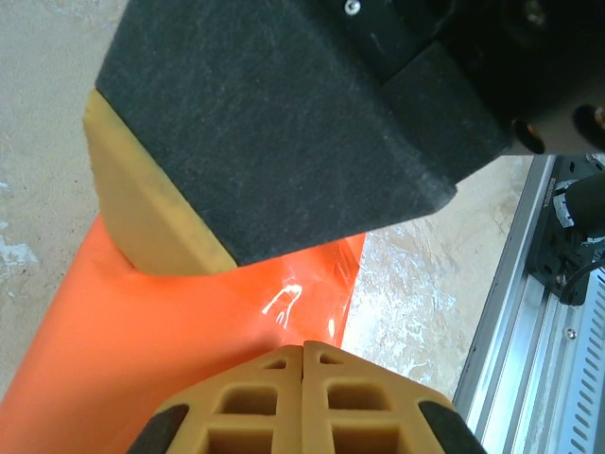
### Estimate depth: point (x=478, y=305). [cm]
32.0

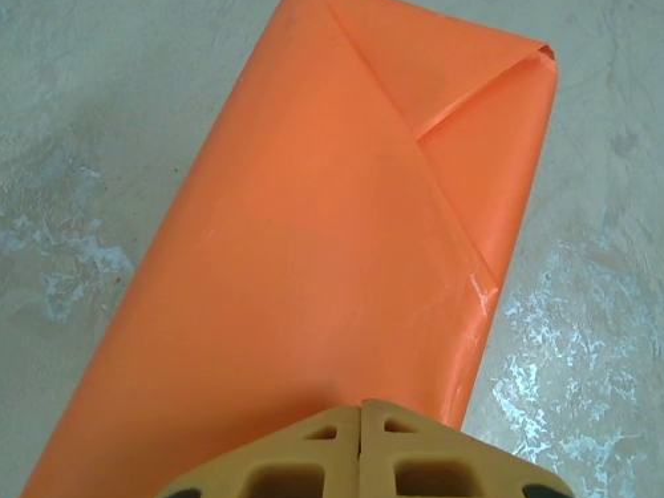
### Estimate depth: point (x=72, y=385). [cm]
22.9

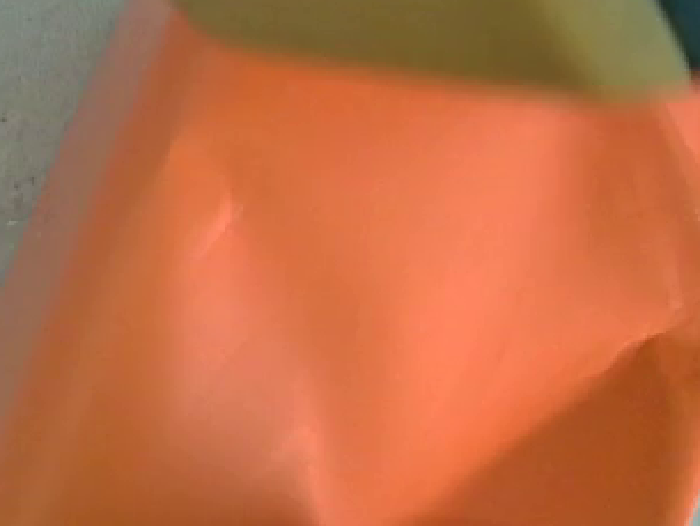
### Estimate depth: point (x=627, y=451). [cm]
10.3

